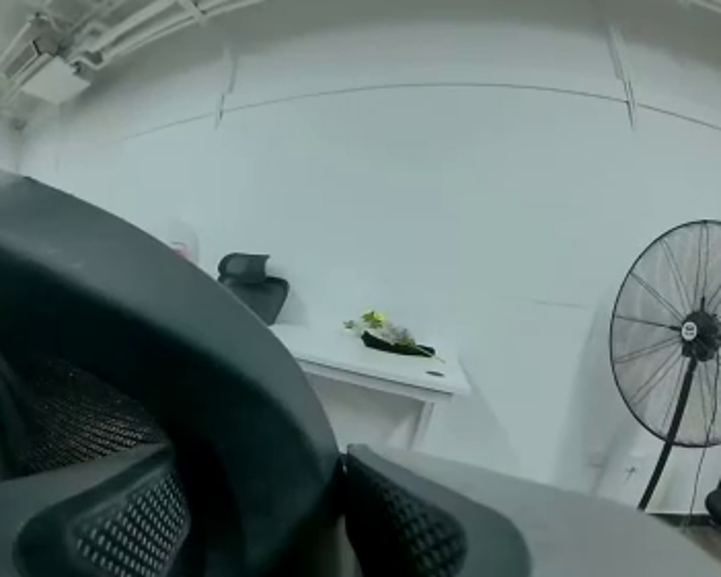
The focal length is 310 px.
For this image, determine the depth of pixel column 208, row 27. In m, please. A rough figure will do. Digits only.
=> 2.23
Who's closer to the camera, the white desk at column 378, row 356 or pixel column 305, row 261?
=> white desk at column 378, row 356
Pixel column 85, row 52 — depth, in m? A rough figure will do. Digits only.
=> 1.80
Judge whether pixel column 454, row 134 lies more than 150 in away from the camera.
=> No
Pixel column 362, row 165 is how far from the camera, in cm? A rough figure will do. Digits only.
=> 192
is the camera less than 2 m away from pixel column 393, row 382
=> Yes
